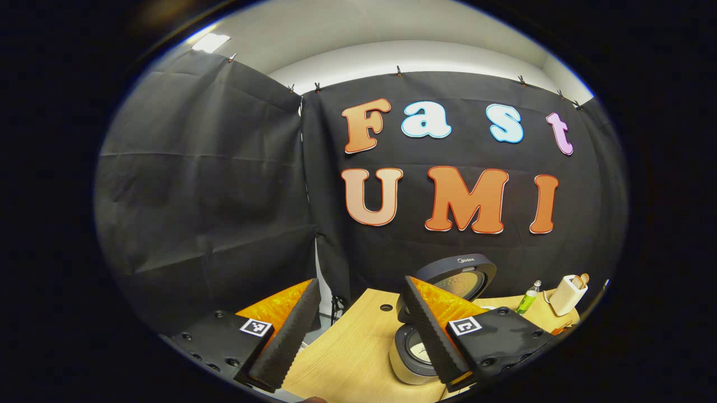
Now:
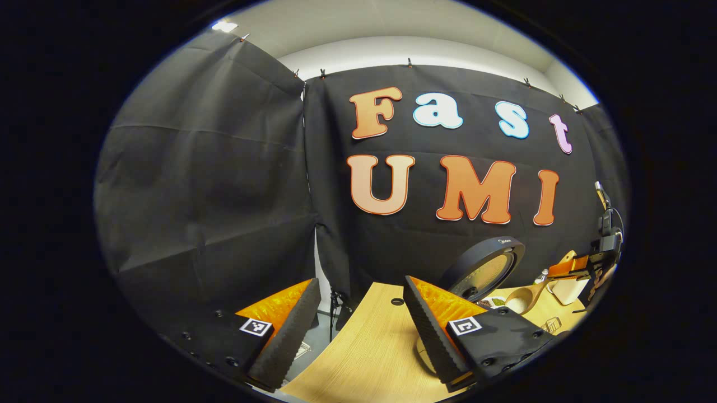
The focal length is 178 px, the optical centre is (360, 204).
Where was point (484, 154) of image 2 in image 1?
[474, 163]
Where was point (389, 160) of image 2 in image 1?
[378, 173]
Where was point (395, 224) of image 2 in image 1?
[387, 234]
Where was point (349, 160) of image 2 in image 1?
[343, 174]
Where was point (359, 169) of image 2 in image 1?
[352, 183]
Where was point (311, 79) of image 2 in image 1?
[307, 93]
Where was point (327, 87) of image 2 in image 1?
[322, 100]
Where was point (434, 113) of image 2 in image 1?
[423, 123]
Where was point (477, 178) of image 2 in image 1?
[466, 188]
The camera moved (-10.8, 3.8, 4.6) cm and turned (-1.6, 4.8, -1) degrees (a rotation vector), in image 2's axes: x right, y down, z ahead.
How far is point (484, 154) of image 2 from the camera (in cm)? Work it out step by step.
Match in image 1: (474, 163)
Lens distortion: too large to triangulate
Depth by eye ≈ 61.4 cm
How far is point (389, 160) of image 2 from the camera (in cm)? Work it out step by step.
Match in image 1: (378, 173)
Lens distortion: too large to triangulate
Depth by eye ≈ 78.7 cm
